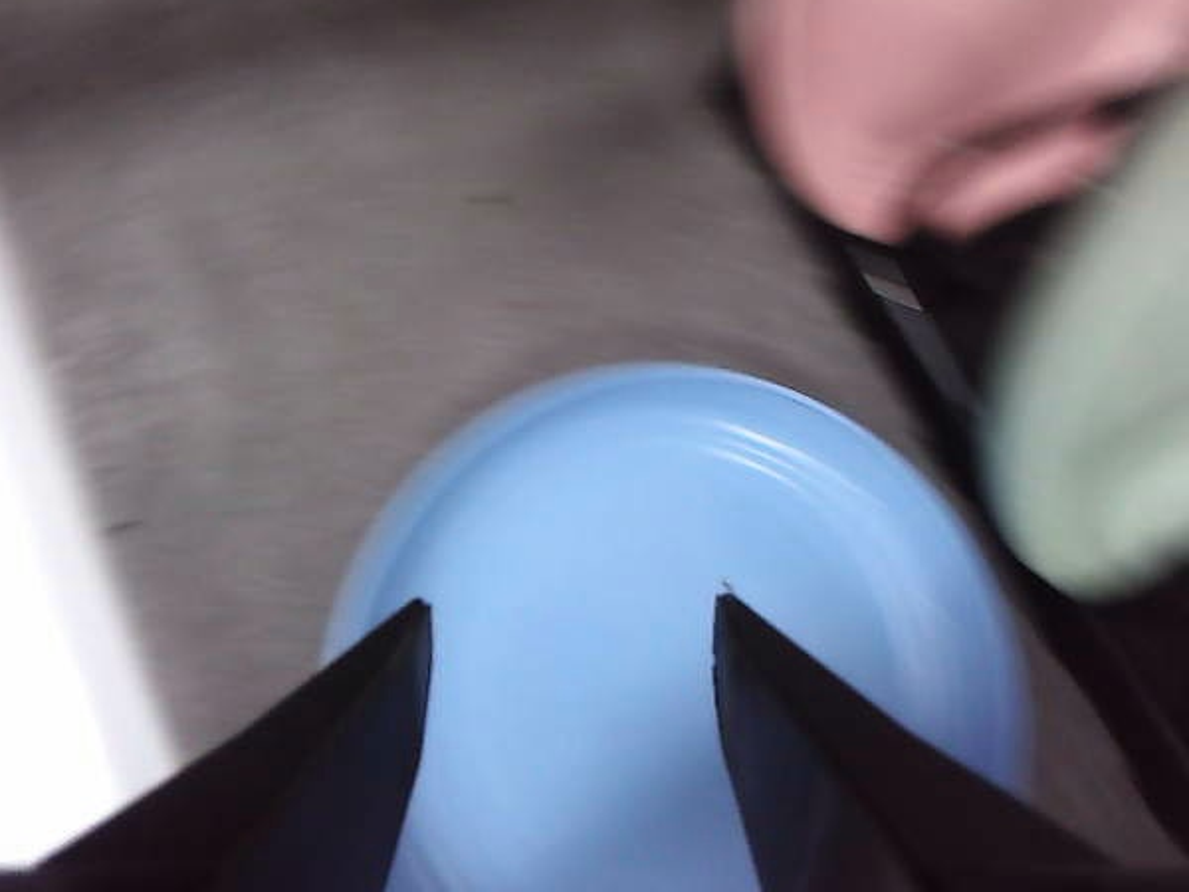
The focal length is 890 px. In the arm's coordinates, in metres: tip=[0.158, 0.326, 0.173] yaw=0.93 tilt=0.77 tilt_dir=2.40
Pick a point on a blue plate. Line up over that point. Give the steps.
Blue plate: at (674, 538)
Going straight down, the gripper lands at: (518, 709)
Offset right in the image ≈ 0.047 m
Offset up in the image ≈ 0.051 m
Image right, in the arm's axes = (cos(yaw), sin(yaw)) = (cos(0.93), sin(0.93)) = (0.598, 0.802)
Image up, in the arm's axes = (-sin(yaw), cos(yaw)) = (-0.802, 0.598)
Move = offset right × image right + offset up × image up = 0.047 × (0.598, 0.802) + 0.051 × (-0.802, 0.598) = (-0.013, 0.068) m
New position = tip + move = (0.158, 0.326) + (-0.013, 0.068) = (0.145, 0.394) m
Distance to move = √((-0.013)² + 0.068²) = 0.069 m
Lined up already (within 0.02 m)? 0.069 ≥ 0.02, so no
